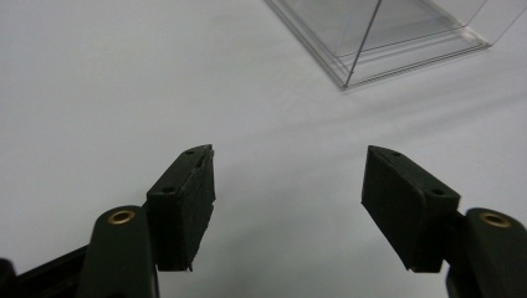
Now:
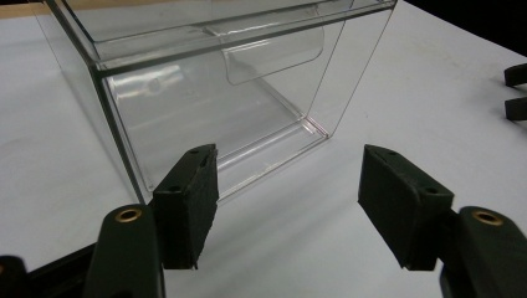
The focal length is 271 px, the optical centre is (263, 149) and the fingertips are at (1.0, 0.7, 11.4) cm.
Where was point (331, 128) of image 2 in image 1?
[493, 38]
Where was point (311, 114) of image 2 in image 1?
[472, 24]
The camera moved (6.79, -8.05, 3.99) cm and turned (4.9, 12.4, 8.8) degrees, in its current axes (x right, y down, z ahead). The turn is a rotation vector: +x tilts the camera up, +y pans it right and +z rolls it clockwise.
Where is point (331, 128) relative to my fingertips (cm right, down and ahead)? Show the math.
Same point in image 1: (493, 38)
Lens distortion: small
With the camera's turn undone = (493, 38) rotated by (-4.9, -12.4, -8.8) degrees = (388, 52)
Disparity in y = 52 - 128 = -76 px
Pixels from centre = 52 - 149 = -97 px
Depth = (focal length · move down - pixels from centre · move ahead) / disparity = (271 · (-8.05) - (-97) · 3.99) / (-76) = (-2181.55 - (-387.03)) / (-76) = -1794.52 / (-76) = 23.6 cm
Right of the camera = (x - centre x) · depth / focal length = (331 - 263) · 23.6 / 271 = 5.9 cm
Down from the camera = (y - centre y) · depth / focal length = (128 - 149) · 23.6 / 271 = -1.8 cm
Offset = (right, down, depth) - fingertips = (5.9, -1.8, 23.6) - (1.0, 0.7, 11.4) = (4.9, -2.5, 12.2) cm
Between the fingers? no
